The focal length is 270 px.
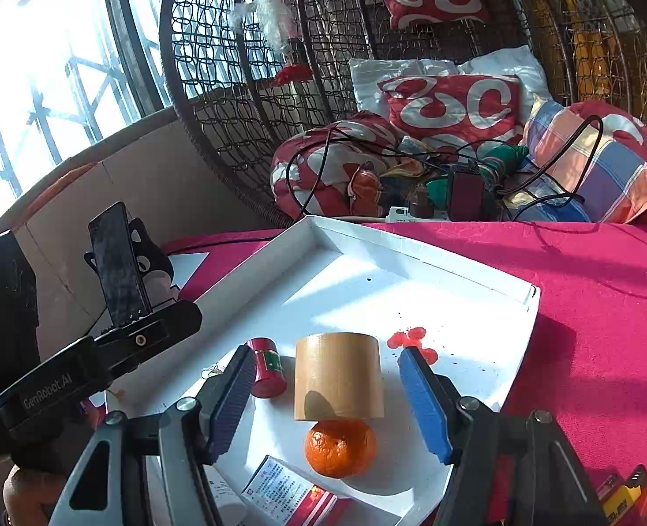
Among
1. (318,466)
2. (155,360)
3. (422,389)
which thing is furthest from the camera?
(155,360)

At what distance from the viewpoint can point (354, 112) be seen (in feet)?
2.203

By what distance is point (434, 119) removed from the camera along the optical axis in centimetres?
53.6

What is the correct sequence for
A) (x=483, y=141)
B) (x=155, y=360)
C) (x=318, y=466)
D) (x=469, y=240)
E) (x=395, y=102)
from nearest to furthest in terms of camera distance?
1. (x=318, y=466)
2. (x=155, y=360)
3. (x=469, y=240)
4. (x=483, y=141)
5. (x=395, y=102)

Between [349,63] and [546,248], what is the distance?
71.7 centimetres

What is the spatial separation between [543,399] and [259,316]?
0.838ft

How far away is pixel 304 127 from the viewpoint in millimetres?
596

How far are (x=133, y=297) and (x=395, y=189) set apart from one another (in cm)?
39.0

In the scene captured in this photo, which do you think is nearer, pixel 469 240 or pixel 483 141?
pixel 469 240

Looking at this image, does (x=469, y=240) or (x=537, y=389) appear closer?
(x=537, y=389)

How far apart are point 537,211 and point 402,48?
68.7 cm

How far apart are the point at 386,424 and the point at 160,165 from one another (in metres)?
0.611

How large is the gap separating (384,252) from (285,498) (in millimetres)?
213

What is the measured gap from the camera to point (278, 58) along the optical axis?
1.777 feet

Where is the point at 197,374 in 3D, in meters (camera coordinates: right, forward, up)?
(-0.120, 0.221, -0.104)

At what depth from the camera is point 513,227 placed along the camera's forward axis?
9.82 inches

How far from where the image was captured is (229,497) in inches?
4.53

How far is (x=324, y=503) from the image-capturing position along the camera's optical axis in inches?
3.71

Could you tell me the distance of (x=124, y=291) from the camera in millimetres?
265

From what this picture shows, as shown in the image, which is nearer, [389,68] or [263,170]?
[263,170]

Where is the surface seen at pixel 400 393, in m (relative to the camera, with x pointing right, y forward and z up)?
(0.051, 0.162, -0.087)

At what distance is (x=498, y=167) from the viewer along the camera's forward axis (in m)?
0.383

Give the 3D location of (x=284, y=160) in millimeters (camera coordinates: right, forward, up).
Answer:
(-60, 399, 159)
